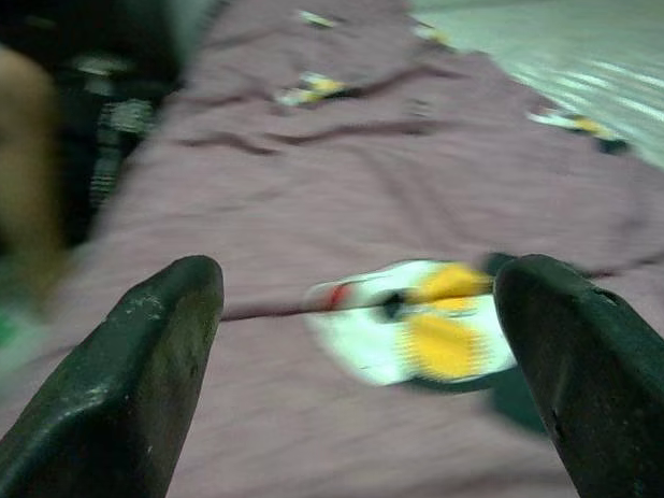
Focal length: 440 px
Q: Tell me the distance from the viewpoint to the surface at (328, 297). A rough figure will do. Reply in plain English.
A: 25 cm, roughly.
Q: Tell me how much more distant the surface at (488, 238) is than the surface at (612, 319). A rough figure will do. Reply in plain English.
A: The surface at (488, 238) sits 22 cm further back.
Q: Find how much deeper the surface at (261, 61) is than the surface at (645, 91) in this image. A rough figure will do. Reply in plain English.
A: Close to 22 cm.
Q: 85 cm — is the surface at (246, 211) closer than that to the camera? Yes or no?
A: Yes
Q: How far is it from the surface at (612, 319) over to the surface at (488, 238)? A rough figure will do. Reply in plain English.
A: Looks like 23 cm.
